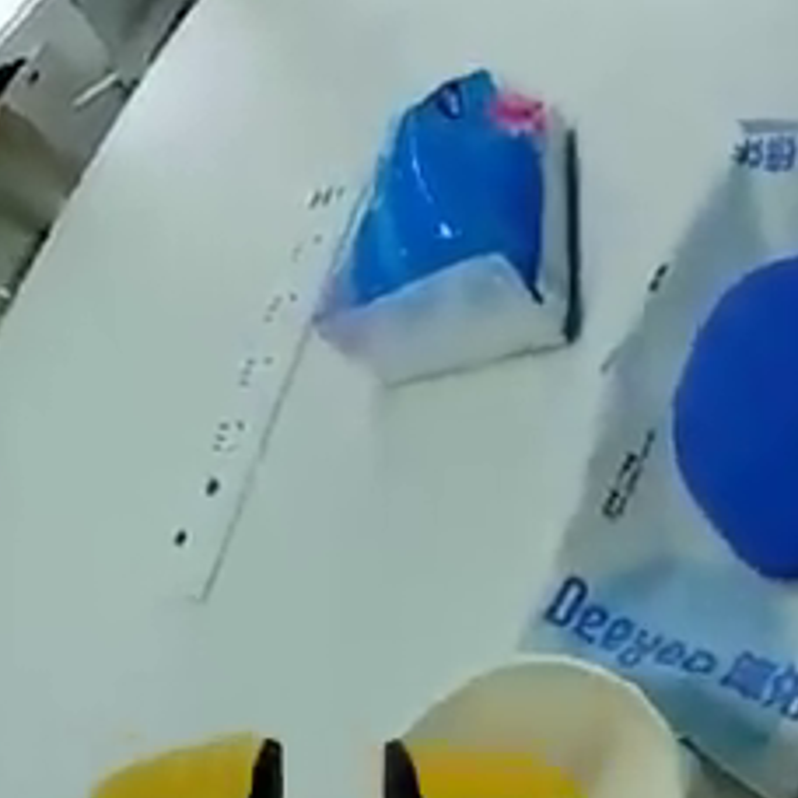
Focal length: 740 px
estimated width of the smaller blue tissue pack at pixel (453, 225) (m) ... 0.099
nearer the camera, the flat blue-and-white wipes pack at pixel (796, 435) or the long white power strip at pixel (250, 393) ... flat blue-and-white wipes pack
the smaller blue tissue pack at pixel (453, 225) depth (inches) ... 11.7
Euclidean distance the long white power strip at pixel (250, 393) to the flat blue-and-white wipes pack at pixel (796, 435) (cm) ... 30.1
